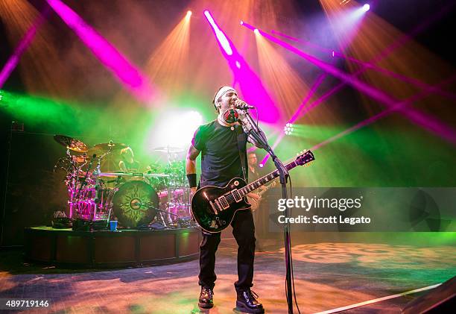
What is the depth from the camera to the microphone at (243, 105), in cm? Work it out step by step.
Opposite edges: (234, 100), (254, 109)
Physical size parallel to the image plane ≈ 19.0 cm
Apparent size = sqrt((254 - 234)^2 + (109 - 100)^2) = 22 px
Focal length ≈ 320 px
Distance from the camera = focal length * physical size / apparent size = 320 * 19.0 / 22 = 276.4 cm
